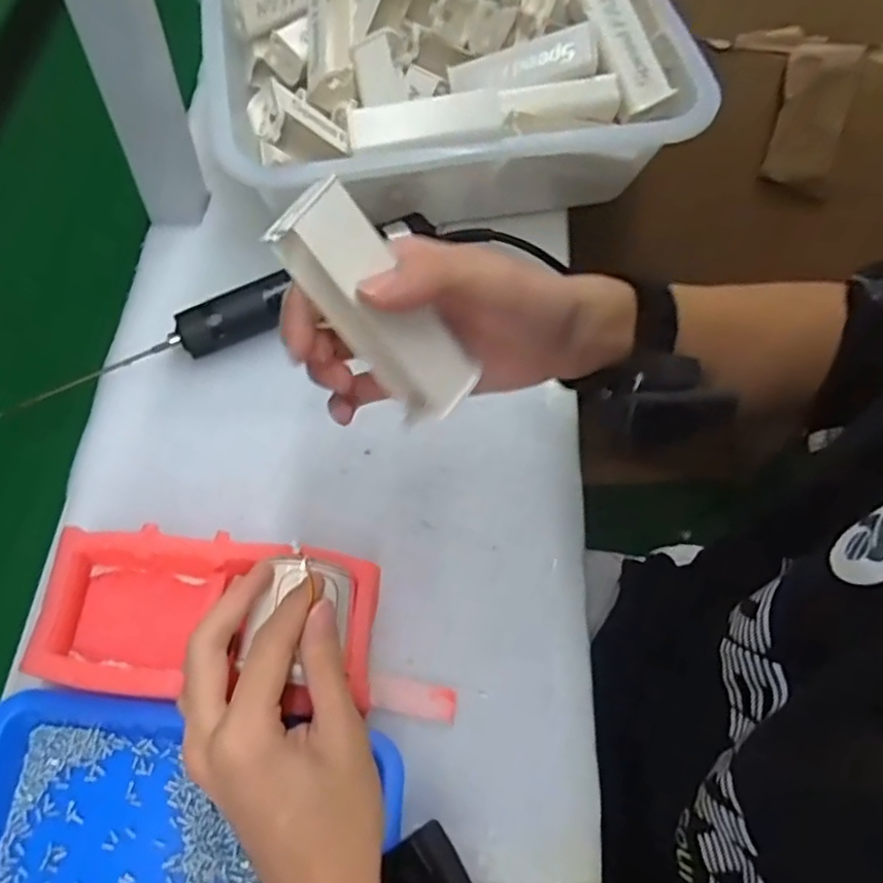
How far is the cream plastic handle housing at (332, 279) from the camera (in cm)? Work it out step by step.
Endpoints: (292, 203), (455, 407)
True size ≈ 10.4 cm
Size in the image = √((455 - 292)² + (407 - 203)²) = 261 px
Focal length ≈ 640 px
Distance = focal length · true size / size in the image = 640 · 10.4 / 261 = 25.5 cm
